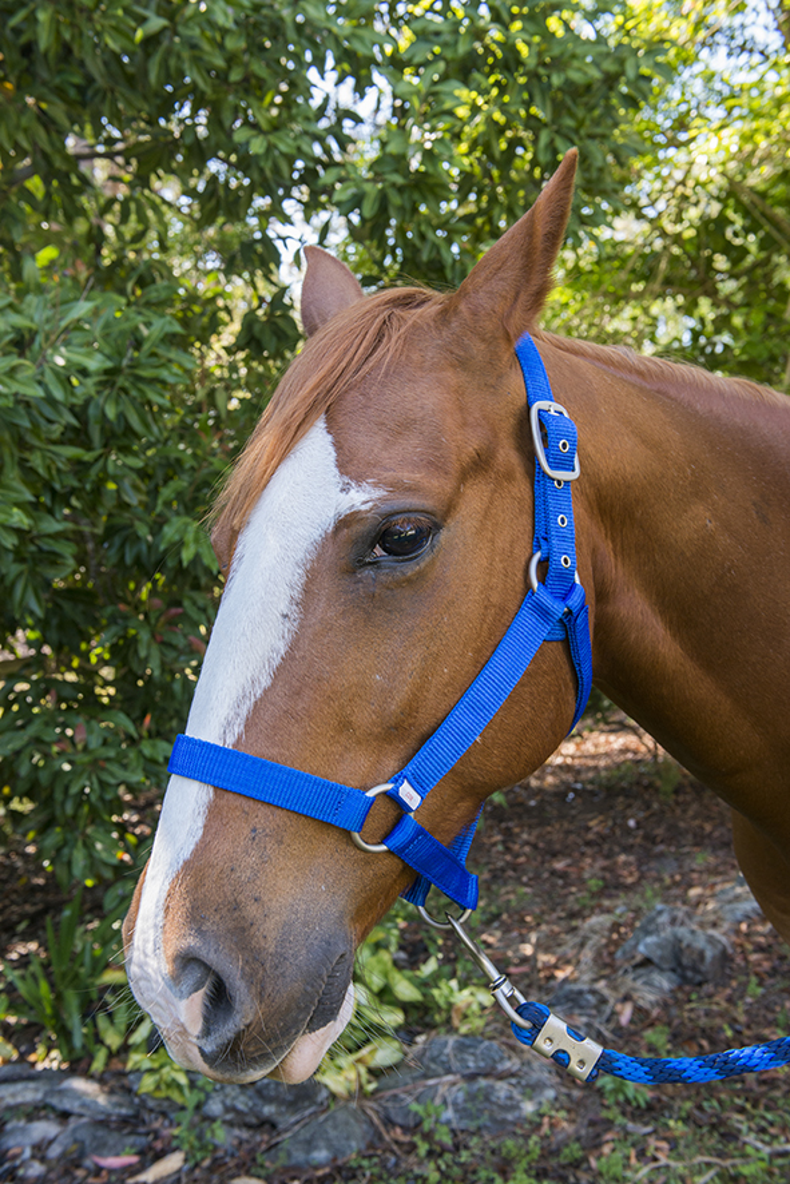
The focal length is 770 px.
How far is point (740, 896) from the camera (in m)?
3.832
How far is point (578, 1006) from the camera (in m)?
3.186
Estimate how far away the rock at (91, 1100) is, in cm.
267.8
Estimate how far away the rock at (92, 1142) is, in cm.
253.3
